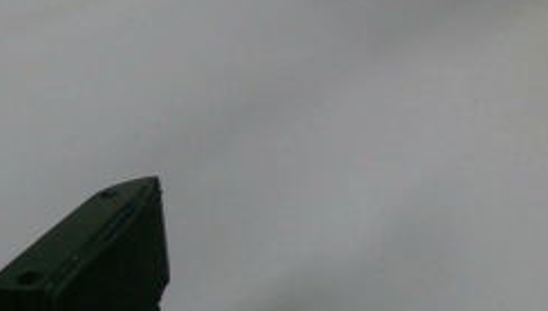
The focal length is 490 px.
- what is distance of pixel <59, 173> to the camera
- The camera is separated from pixel <59, 173> by 16.9 cm.
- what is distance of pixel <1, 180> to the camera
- The camera is separated from pixel <1, 180> by 16.8 cm.
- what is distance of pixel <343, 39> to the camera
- The camera is separated from pixel <343, 39> by 20.5 cm.
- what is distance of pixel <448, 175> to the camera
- The camera is separated from pixel <448, 175> by 16.2 cm.
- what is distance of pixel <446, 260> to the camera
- The camera is separated from pixel <446, 260> by 14.3 cm.
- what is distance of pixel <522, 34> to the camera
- The camera is separated from pixel <522, 34> by 20.4 cm.
